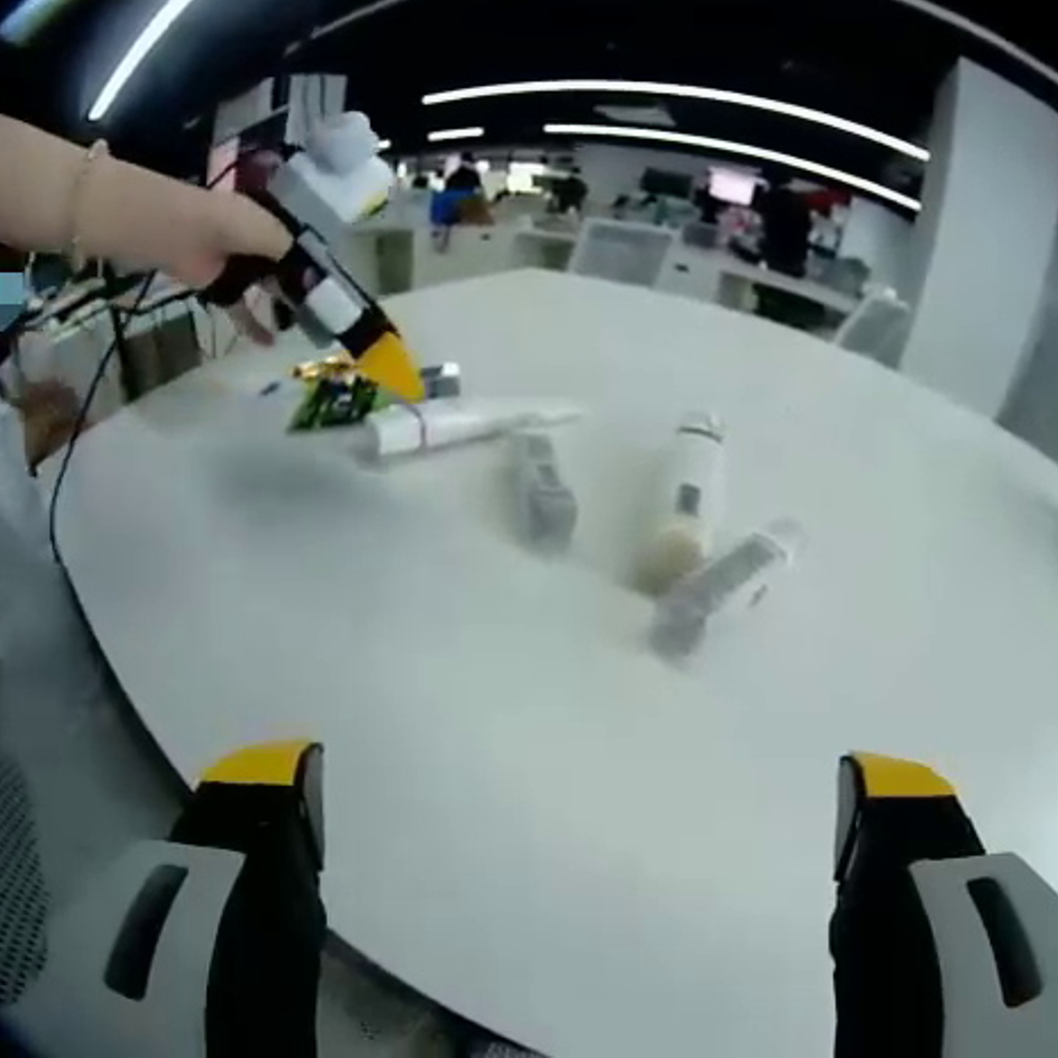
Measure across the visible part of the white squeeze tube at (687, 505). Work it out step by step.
Real span ≈ 3.7 cm
Opposite edges: (656, 496), (719, 514)
Span in the image = sqrt((719 - 656)^2 + (514 - 496)^2) = 66 px
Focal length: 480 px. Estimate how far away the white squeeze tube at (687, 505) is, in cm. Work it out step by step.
Distance from the camera = focal length * real span / span in the image = 480 * 3.7 / 66 = 26.9 cm
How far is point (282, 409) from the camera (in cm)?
39.5
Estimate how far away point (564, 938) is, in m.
0.121
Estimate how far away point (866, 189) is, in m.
3.340
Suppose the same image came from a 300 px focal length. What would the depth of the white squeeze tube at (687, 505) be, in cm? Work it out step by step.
Distance from the camera = focal length * real span / span in the image = 300 * 3.7 / 66 = 16.8 cm
